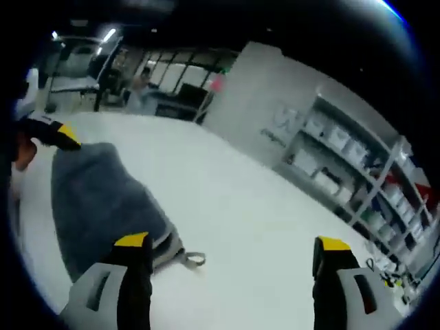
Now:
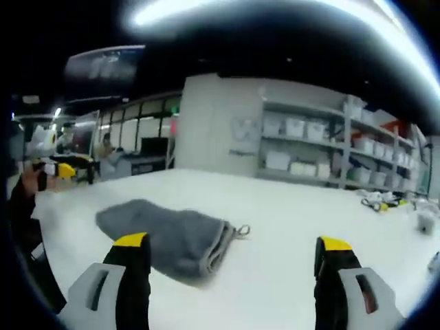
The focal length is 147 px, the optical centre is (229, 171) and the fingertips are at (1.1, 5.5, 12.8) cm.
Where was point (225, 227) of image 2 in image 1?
[169, 237]
